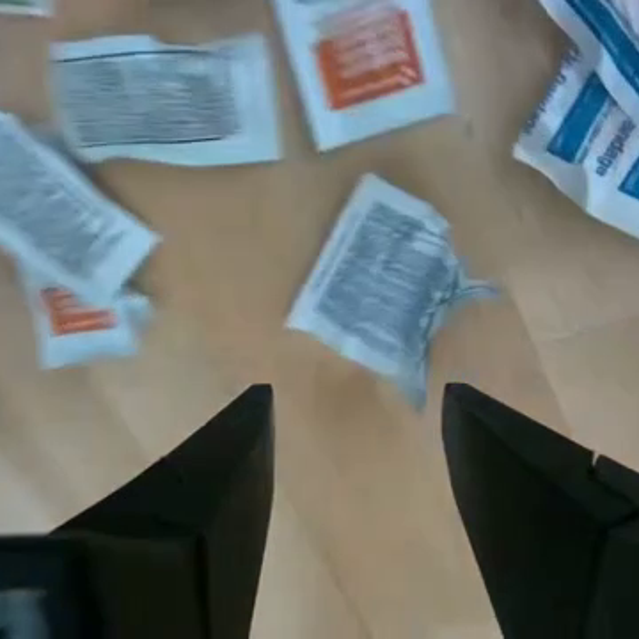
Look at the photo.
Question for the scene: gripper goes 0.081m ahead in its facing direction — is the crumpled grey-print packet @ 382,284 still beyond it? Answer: no
